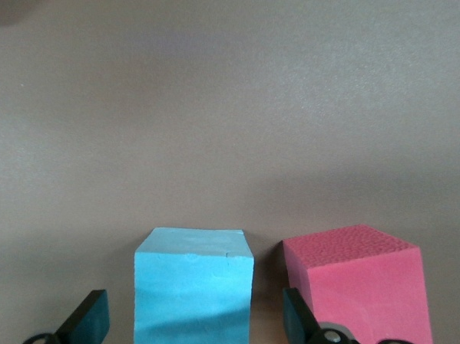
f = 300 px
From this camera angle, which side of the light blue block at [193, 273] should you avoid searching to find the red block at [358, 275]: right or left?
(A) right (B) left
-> B
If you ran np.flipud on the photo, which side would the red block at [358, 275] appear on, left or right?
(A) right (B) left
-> A
